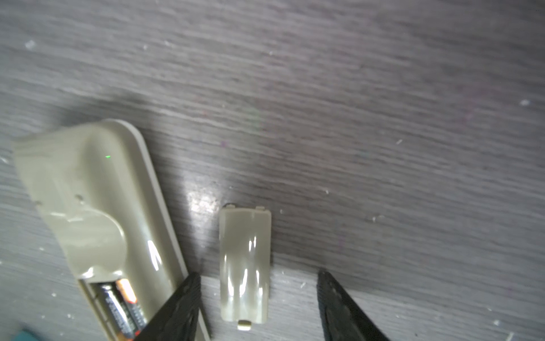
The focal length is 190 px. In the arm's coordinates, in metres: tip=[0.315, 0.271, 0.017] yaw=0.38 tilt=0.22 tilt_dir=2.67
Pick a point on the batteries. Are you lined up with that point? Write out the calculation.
Batteries: pixel (122, 307)
Where the gripper would land: (257, 281)
Error right in the picture ≈ -0.060 m
Error up in the picture ≈ -0.005 m
Picture right, in the arm's axes = (cos(yaw), sin(yaw)) = (cos(0.38), sin(0.38)) = (0.929, 0.371)
Picture up, in the arm's axes = (-sin(yaw), cos(yaw)) = (-0.371, 0.929)
Move = error right × picture right + error up × picture up = -0.060 × (0.929, 0.371) + (-0.005) × (-0.371, 0.929) = (-0.054, -0.027) m
New position = tip + move = (0.315, 0.271) + (-0.054, -0.027) = (0.261, 0.244) m
Length of the move = √((-0.054)² + (-0.027)²) = 0.060 m
Lined up (within 0.02 m)? 0.060 ≥ 0.02, so no
